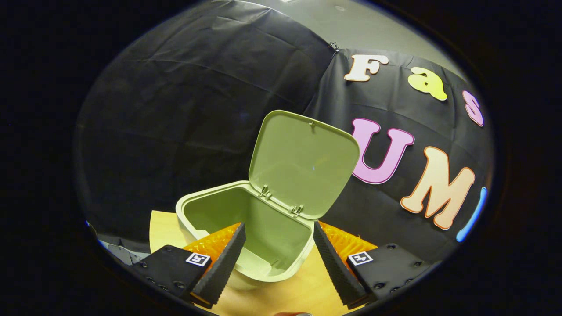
Is the spot at (361,228) in excess of 80 centimeters from the lens? Write 1 for yes and 0 for no.
0

Is the spot at (329,195) in excess of 12 centimeters from the lens? Write 1 for yes and 0 for no.
1

Is the spot at (168,166) in excess of 100 centimeters from the lens? Write 1 for yes and 0 for no.
0

Is the spot at (383,155) in excess of 20 centimeters from the lens? Write 1 for yes and 0 for no.
1

Is the spot at (275,234) in excess of 70 centimeters from the lens? Write 1 for yes and 0 for no.
0

Is the spot at (192,112) in excess of 120 centimeters from the lens? Write 1 for yes and 0 for no.
0

What depth does the camera see the spot at (299,206) at? Tell me briefly.
Depth: 27.3 centimeters.

